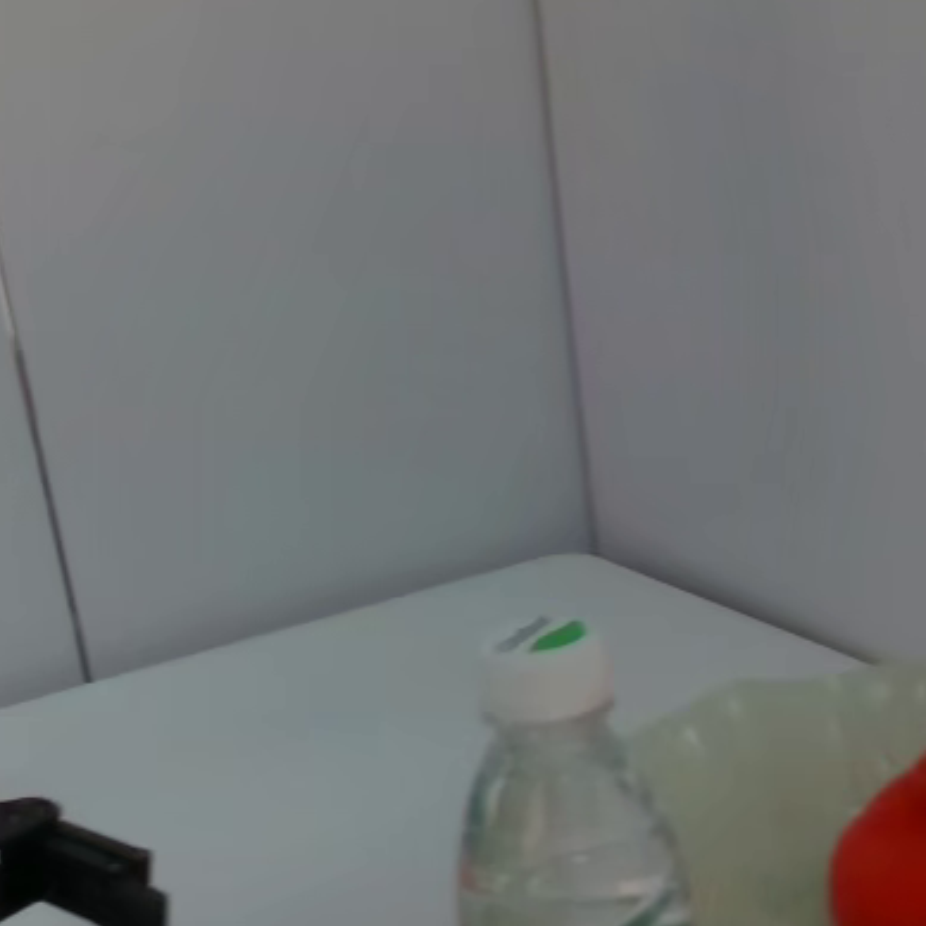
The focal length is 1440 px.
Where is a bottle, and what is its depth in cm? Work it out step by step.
Location: (574, 891)
Edge pixels: (460, 871), (673, 850)
Size in pixels = sqrt((673 - 460)^2 + (871 - 850)^2) = 214 px
Actual size ≈ 5.3 cm
Depth = focal length * actual size / size in pixels = 1440 * 5.3 / 214 = 35.7 cm
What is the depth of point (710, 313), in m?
0.805
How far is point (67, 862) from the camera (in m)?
0.410
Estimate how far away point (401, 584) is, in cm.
98.0
